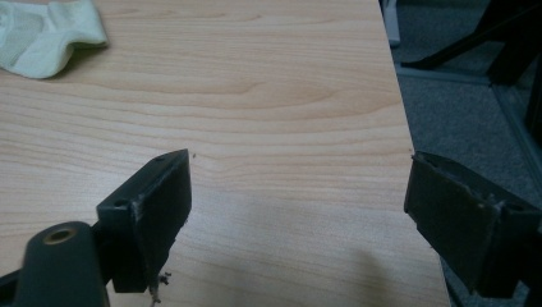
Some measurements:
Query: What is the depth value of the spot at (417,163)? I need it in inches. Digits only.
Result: 3.5
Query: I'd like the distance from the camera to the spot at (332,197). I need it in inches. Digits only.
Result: 5.3
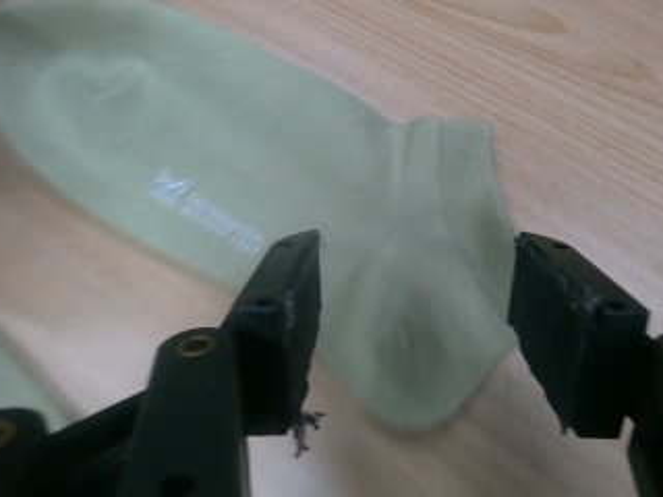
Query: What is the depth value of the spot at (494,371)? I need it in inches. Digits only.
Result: 5.2
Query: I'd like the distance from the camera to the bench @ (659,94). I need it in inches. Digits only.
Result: 6.0
